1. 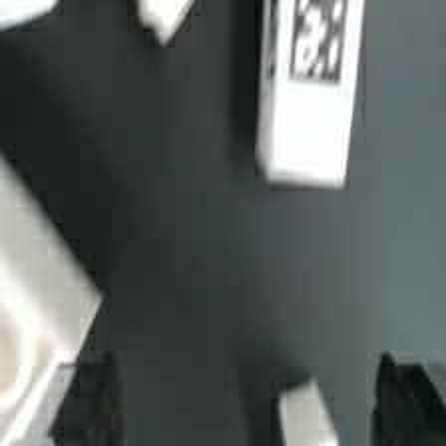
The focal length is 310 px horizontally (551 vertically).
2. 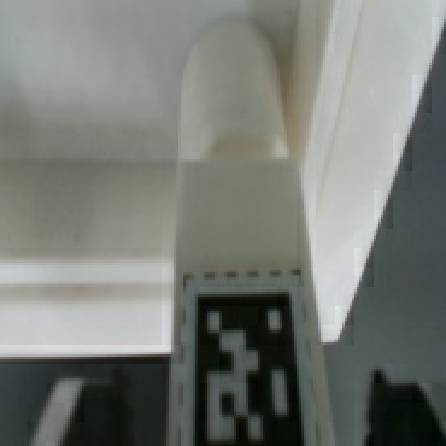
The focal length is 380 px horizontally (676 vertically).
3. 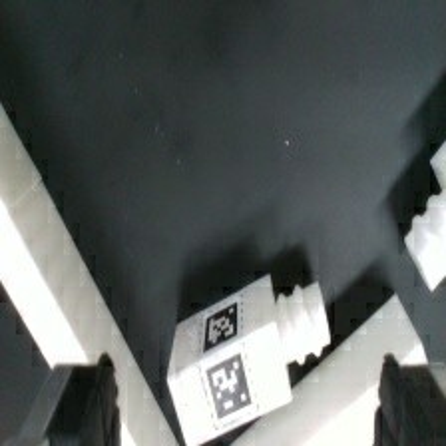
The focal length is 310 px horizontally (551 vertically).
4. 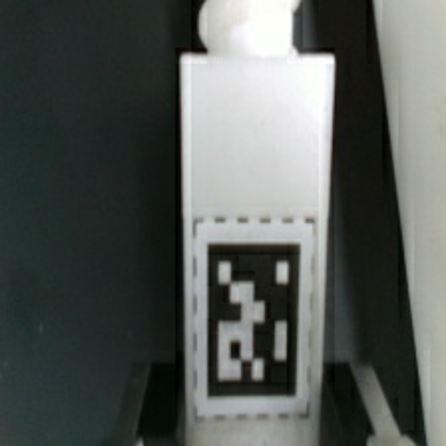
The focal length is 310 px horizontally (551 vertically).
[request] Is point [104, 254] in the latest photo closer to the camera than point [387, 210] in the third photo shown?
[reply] yes
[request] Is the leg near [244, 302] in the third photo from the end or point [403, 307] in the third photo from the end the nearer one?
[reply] leg near [244, 302] in the third photo from the end
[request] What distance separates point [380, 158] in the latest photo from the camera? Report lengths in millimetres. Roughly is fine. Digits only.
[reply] 95
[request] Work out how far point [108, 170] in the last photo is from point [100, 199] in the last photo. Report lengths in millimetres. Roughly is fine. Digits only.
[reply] 5
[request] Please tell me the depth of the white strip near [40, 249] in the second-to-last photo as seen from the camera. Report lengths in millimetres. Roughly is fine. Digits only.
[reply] 166
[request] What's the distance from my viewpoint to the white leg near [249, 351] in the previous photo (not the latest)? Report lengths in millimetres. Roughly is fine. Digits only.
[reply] 166
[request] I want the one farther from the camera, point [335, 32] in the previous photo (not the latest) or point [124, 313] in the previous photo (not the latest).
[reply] point [124, 313] in the previous photo (not the latest)
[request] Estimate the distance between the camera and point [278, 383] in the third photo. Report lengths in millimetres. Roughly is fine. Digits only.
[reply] 170
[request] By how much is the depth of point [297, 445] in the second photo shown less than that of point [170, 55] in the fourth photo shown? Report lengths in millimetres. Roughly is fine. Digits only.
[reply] 23
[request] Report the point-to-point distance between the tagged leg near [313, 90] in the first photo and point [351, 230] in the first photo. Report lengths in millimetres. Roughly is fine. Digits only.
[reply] 55
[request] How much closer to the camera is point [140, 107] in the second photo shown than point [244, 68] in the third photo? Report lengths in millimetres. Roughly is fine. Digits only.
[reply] 36
